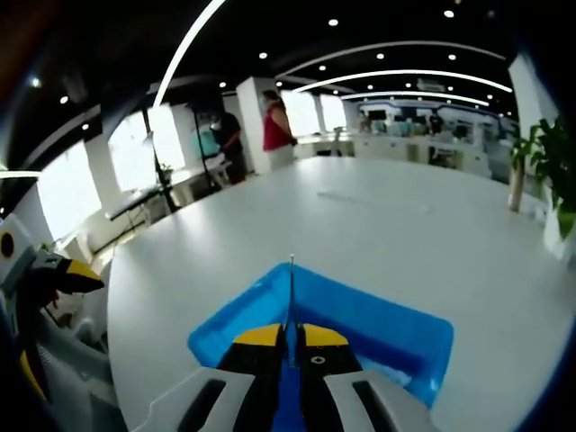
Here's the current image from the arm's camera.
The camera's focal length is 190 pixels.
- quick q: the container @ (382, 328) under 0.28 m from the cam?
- Yep
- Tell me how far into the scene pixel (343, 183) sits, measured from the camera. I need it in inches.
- Approximately 22.6 in
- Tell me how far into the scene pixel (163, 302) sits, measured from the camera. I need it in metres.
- Approximately 0.228 m
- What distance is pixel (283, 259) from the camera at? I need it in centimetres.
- Approximately 28.5 cm
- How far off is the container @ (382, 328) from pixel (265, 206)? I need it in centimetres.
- Approximately 41.8 cm
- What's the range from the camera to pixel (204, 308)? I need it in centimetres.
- Approximately 21.5 cm
